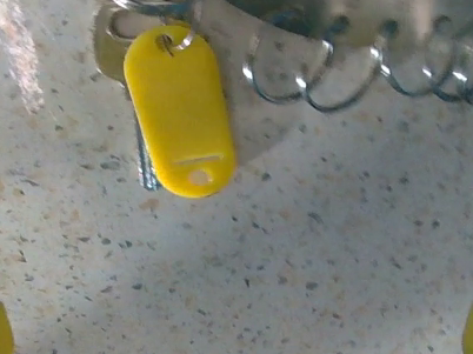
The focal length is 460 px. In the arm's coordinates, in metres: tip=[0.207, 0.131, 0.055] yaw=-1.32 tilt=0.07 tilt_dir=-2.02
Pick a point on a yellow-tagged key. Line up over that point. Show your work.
Yellow-tagged key: at (180, 113)
Where the gripper would land: (227, 195)
Gap right in the image ~ -0.011 m
Gap up in the image ~ 0.029 m
Image right, in the arm's axes = (cos(yaw), sin(yaw)) = (cos(-1.32), sin(-1.32)) = (0.248, -0.969)
Image up, in the arm's axes = (-sin(yaw), cos(yaw)) = (0.969, 0.248)
Move = gap right * image right + gap up * image up = -0.011 * (0.248, -0.969) + 0.029 * (0.969, 0.248) = (0.025, 0.018) m
Target = tip + move = (0.207, 0.131) + (0.025, 0.018) = (0.232, 0.149) m
Length of the move = sqrt(0.025**2 + 0.018**2) = 0.031 m
Lined up already (within 0.02 m)? 0.031 >= 0.02, so no
